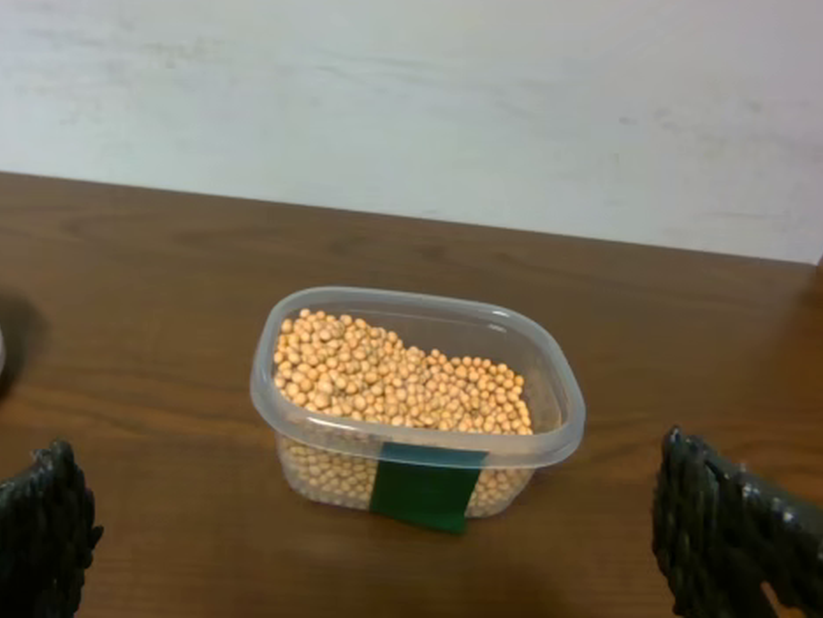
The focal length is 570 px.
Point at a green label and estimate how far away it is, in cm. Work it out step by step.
Pixel: (422, 493)
Edges: (377, 470), (471, 494)
Size in the image = sqrt((471 - 377)^2 + (494 - 470)^2) = 97 px
Actual size: about 4.6 cm
Distance = focal length * actual size / size in the image = 570 * 4.6 / 97 = 27.0 cm
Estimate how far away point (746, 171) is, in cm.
61.7
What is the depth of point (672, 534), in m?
0.093
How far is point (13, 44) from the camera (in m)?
0.521
